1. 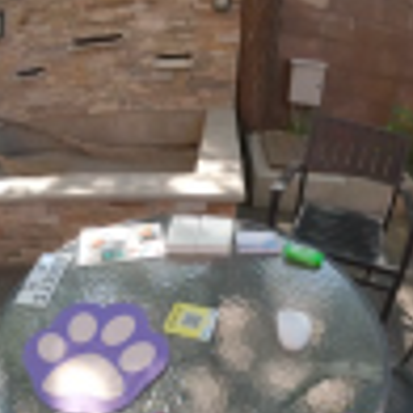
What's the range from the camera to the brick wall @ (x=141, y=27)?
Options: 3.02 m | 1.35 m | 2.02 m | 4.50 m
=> 3.02 m
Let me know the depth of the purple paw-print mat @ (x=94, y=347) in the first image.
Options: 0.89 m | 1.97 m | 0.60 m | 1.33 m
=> 0.60 m
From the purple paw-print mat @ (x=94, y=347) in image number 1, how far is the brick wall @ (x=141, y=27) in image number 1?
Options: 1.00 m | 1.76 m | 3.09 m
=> 3.09 m
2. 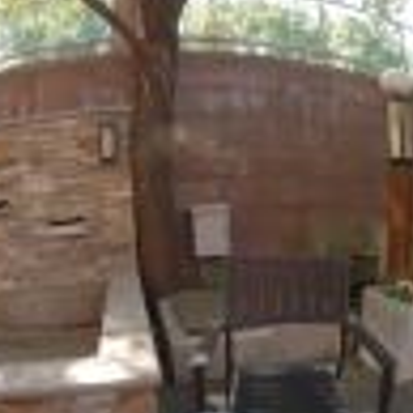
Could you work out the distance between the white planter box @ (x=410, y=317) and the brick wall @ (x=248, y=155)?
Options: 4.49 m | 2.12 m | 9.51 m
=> 2.12 m
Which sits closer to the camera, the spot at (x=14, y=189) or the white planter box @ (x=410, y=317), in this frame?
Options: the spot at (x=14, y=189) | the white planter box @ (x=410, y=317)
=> the white planter box @ (x=410, y=317)
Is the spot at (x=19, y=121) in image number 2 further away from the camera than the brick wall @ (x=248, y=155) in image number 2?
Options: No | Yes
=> No
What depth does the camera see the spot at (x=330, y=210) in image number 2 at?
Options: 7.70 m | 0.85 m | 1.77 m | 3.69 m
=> 3.69 m
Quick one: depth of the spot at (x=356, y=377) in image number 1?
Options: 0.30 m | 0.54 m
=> 0.54 m
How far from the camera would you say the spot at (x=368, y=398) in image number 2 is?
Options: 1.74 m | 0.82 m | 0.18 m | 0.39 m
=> 1.74 m
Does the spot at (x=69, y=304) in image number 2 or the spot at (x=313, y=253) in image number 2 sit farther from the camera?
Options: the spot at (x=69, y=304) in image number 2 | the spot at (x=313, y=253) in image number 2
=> the spot at (x=313, y=253) in image number 2
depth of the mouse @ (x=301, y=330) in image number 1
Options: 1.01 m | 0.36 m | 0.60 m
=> 0.60 m
